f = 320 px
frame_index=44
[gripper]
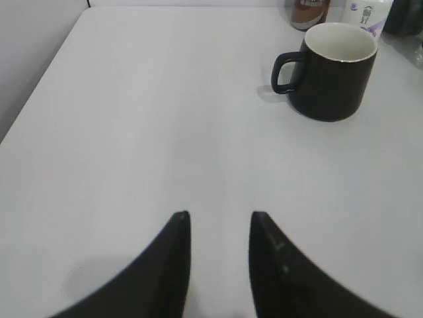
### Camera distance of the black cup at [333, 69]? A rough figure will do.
36cm.

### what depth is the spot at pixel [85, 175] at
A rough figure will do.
35cm.

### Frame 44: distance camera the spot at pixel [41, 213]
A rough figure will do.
32cm.

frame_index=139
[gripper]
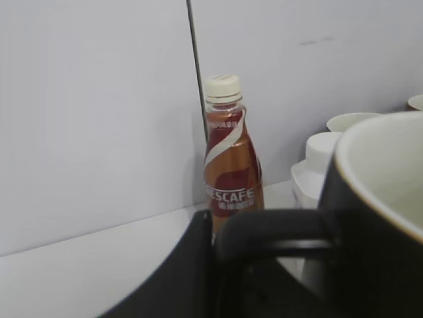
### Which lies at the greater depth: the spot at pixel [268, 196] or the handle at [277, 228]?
The spot at pixel [268, 196].

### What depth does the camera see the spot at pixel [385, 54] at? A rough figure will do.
40cm.

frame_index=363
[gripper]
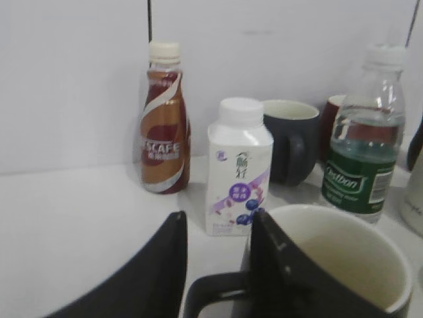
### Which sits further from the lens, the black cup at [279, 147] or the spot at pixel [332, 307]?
The black cup at [279, 147].

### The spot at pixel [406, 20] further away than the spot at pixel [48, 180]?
Yes.

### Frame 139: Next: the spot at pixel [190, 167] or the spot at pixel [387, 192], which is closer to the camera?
The spot at pixel [387, 192].

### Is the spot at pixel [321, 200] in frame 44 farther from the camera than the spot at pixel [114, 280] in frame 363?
Yes.

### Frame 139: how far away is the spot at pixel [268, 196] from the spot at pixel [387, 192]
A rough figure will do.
27cm.

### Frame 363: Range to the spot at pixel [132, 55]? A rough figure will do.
38cm.

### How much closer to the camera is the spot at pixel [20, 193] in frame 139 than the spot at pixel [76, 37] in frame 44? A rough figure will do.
21cm.

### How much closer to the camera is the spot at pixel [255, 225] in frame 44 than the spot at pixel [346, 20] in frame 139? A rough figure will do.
26cm.

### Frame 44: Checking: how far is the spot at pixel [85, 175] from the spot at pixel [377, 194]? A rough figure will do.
30cm.

